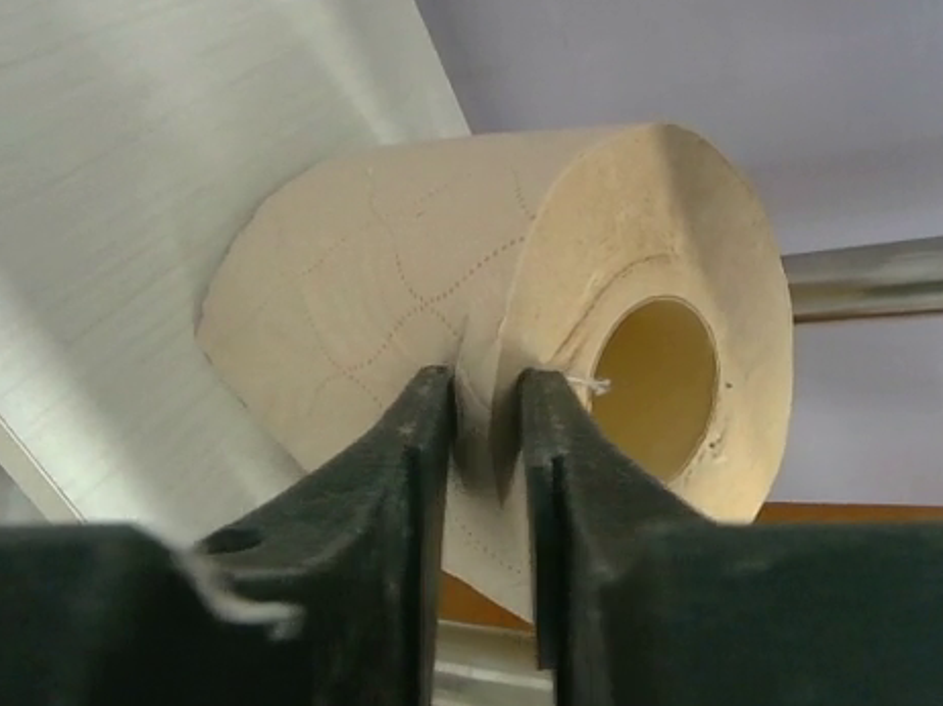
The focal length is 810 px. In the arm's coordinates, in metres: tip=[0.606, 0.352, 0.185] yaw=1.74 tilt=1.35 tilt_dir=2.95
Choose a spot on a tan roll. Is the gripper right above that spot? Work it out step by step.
Tan roll: at (482, 282)
Where the gripper would land: (327, 398)
Error right in the image ≈ -0.009 m, ignoring height (the point only appears right of the landing spot because of the viewpoint)
Error up in the image ≈ 0.017 m
Image right, in the arm's axes = (cos(yaw), sin(yaw)) = (cos(1.74), sin(1.74)) = (-0.168, 0.986)
Image up, in the arm's axes = (-sin(yaw), cos(yaw)) = (-0.986, -0.168)
Move = error right × image right + error up × image up = -0.009 × (-0.168, 0.986) + 0.017 × (-0.986, -0.168) = (-0.015, -0.012) m
Target = tip + move = (0.606, 0.352) + (-0.015, -0.012) = (0.591, 0.340) m
Distance to move = √((-0.015)² + (-0.012)²) = 0.019 m
Lined up (within 0.02 m)? 0.019 < 0.02, so yes
